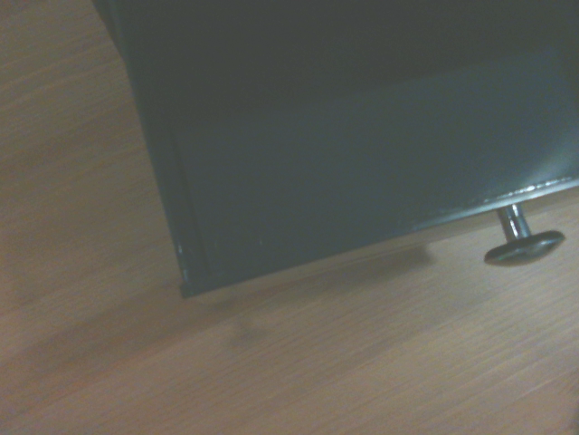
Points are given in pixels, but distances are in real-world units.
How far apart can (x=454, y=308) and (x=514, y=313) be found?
2.9 cm

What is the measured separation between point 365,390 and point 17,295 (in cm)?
16.8

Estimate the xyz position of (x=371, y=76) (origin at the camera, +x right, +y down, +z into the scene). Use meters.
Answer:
(0.036, -0.063, 0.233)

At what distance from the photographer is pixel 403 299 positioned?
26.4 cm

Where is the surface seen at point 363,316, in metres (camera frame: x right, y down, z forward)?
(0.037, 0.044, 0.262)

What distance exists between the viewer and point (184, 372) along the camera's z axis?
25.4 centimetres

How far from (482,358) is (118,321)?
0.566 feet

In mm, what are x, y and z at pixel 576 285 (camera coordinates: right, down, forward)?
(141, 30, 269)

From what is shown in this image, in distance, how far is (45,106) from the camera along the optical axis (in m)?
0.272

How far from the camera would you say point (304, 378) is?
256 millimetres

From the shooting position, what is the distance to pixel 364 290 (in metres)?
0.264

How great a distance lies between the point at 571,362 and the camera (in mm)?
263

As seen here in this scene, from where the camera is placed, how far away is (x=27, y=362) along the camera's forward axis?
0.252m

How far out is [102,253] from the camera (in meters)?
0.261

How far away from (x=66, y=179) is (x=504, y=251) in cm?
21.0

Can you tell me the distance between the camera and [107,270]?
0.260m

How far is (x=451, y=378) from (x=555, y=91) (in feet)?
0.448

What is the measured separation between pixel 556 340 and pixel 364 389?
0.315 feet
